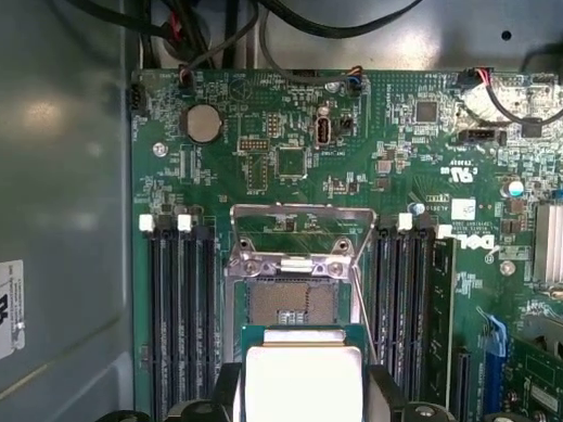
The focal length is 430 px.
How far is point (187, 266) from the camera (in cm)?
23.7
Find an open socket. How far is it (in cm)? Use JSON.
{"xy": [290, 304], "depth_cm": 23.8}
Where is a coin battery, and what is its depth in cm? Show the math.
Position in the image: (204, 120)
Endpoints: (204, 104), (204, 142)
Span in the image = 142 - 104 = 38 px
True span ≈ 2.1 cm
Depth = focal length · true span / span in the image = 430 · 2.1 / 38 = 23.8 cm
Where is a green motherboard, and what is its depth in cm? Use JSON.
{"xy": [283, 140], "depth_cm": 23.8}
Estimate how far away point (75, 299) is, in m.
0.181
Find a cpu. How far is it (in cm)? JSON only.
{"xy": [303, 395], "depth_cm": 14.1}
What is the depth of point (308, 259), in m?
0.236
